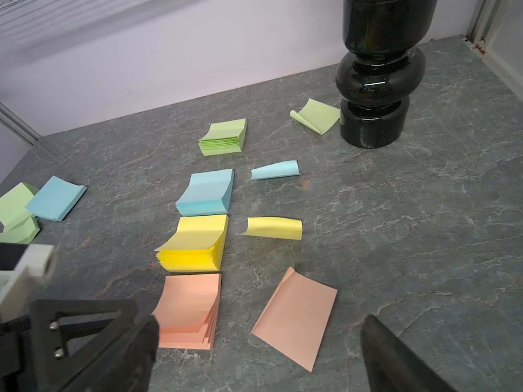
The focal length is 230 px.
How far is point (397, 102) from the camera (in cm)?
30.5
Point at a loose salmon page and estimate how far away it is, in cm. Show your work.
Location: (297, 317)
Edges: (269, 300), (324, 331)
Size in pixels = √((324 − 269)² + (331 − 300)²) = 63 px
Physical size ≈ 6.4 cm
Distance = focal length × physical size ÷ size in pixels = 230 × 6.4 ÷ 63 = 23.4 cm
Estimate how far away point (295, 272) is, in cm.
27.3
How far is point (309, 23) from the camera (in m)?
0.451
